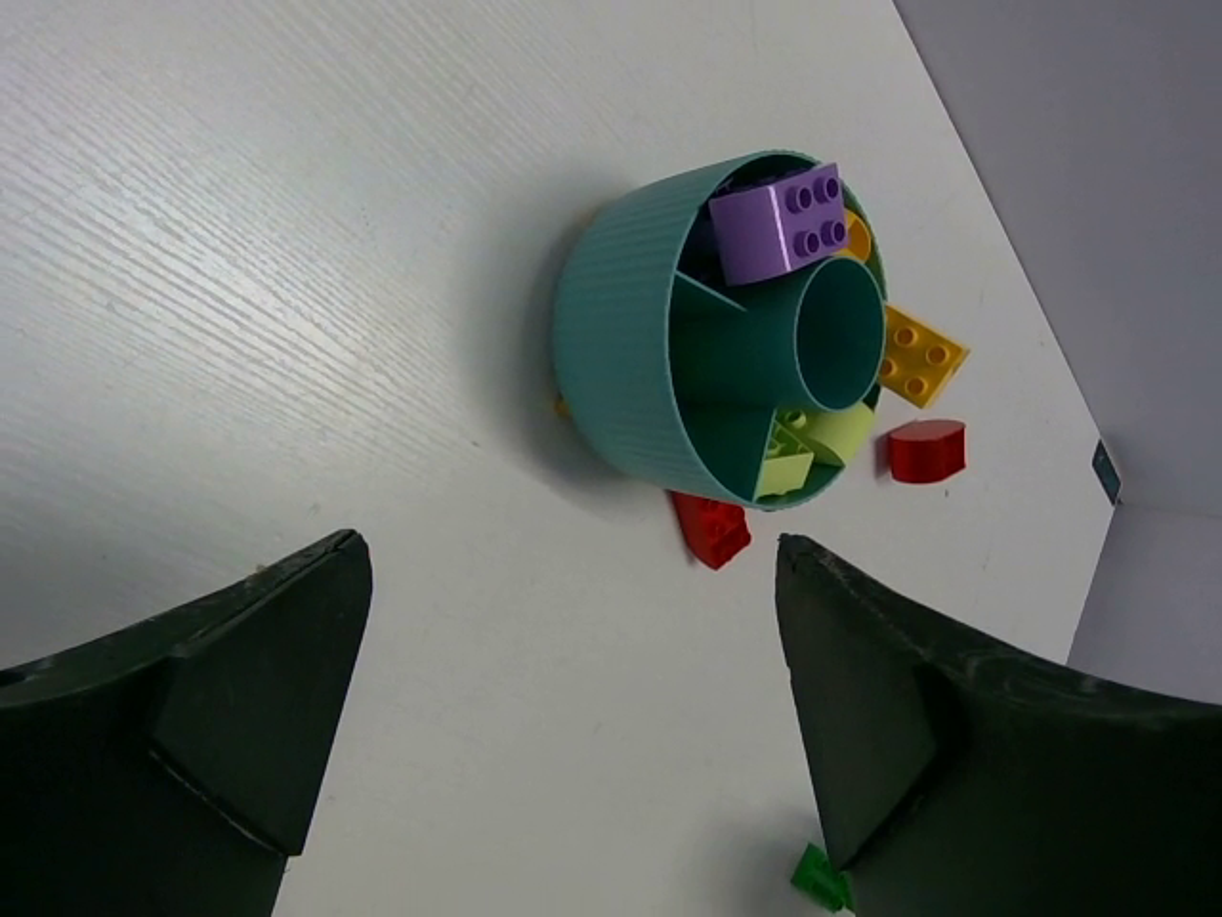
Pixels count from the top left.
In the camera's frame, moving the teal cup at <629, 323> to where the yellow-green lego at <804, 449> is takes 8.1 cm right, 4.7 cm down and 5.0 cm forward.
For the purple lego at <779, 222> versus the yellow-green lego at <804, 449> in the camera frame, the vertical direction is up.
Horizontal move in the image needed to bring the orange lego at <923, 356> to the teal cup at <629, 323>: left.
